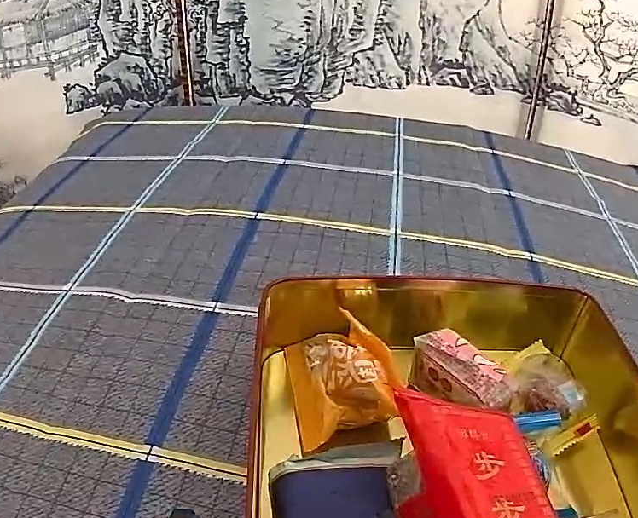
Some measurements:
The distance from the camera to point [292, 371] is 25 cm.
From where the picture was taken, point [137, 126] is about 59 cm away.
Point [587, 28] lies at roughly 63 cm from the camera.
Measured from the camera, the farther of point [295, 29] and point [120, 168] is point [295, 29].
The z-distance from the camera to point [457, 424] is 18 cm.
